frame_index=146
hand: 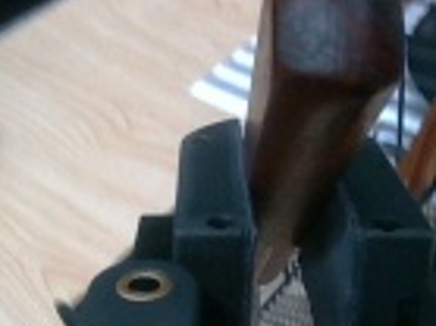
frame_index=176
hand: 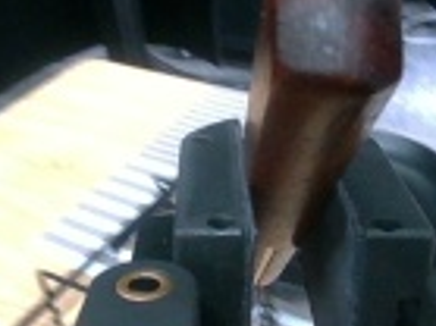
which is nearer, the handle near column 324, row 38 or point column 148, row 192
handle near column 324, row 38

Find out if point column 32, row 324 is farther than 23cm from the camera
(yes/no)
yes

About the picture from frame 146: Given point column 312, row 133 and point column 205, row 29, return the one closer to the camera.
point column 312, row 133

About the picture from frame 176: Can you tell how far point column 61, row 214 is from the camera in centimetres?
61.8

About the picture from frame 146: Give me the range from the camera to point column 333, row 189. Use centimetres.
8.7

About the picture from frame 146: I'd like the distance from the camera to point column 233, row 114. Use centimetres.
48.4

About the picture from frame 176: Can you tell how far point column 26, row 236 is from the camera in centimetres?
59.8

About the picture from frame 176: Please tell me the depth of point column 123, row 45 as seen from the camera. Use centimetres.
182.2

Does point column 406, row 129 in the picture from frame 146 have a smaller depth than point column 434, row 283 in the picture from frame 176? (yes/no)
no

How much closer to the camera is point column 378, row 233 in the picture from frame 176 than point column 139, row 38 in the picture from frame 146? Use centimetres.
50.0

